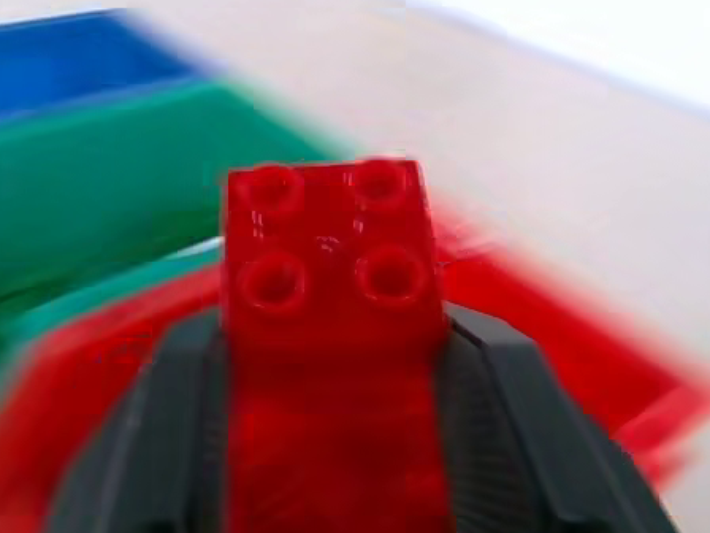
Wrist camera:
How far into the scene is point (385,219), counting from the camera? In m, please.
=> Around 0.095 metres.
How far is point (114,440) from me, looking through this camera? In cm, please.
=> Around 6.2 centimetres.
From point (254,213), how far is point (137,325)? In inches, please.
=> Around 3.3 inches.
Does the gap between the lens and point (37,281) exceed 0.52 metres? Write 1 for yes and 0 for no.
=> 0
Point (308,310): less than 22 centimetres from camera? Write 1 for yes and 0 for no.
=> 1
